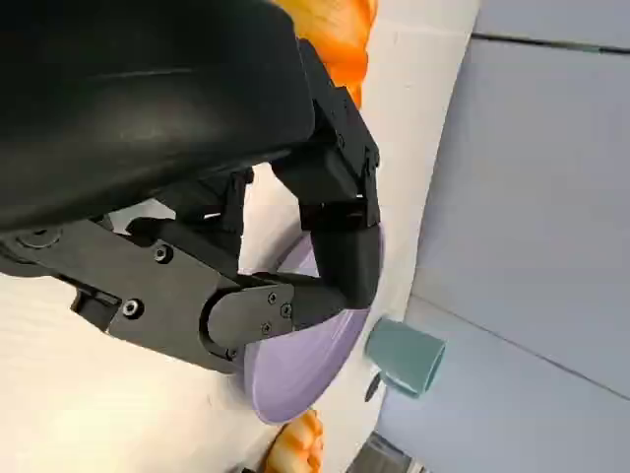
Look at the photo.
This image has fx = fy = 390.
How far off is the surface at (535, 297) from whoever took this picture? 517 millimetres, roughly.
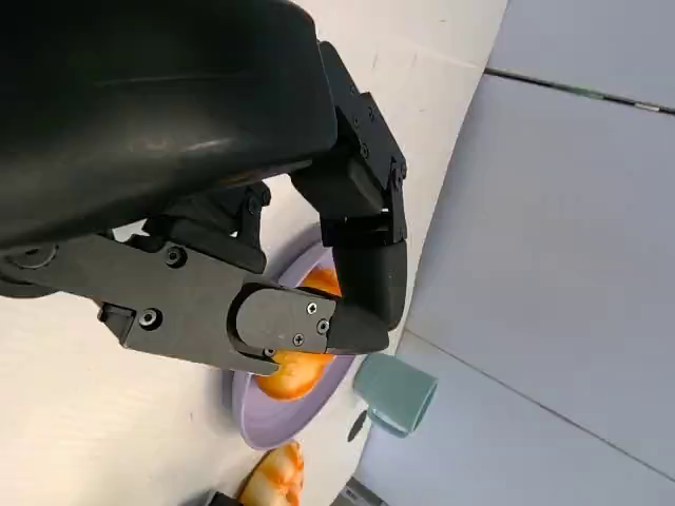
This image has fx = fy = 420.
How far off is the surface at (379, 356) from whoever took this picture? 557 millimetres, roughly.
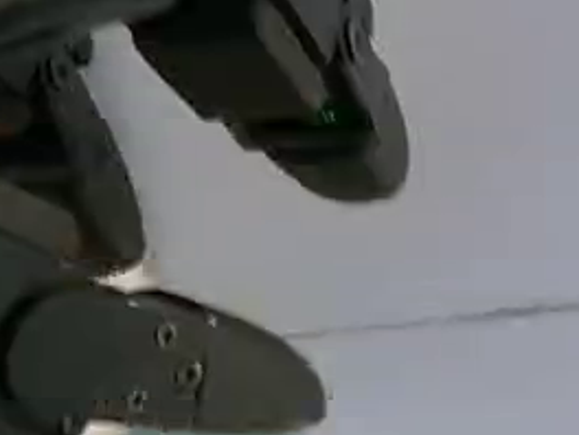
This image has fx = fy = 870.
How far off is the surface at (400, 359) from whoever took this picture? 601 millimetres, roughly.
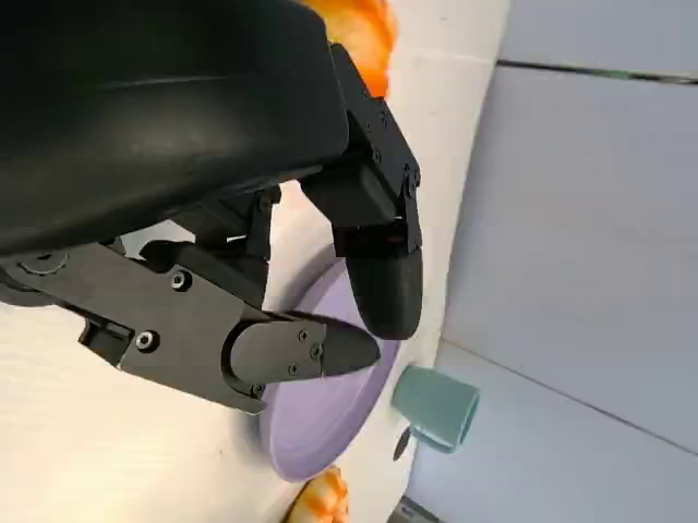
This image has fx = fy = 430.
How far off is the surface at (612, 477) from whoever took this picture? 551 millimetres, roughly.
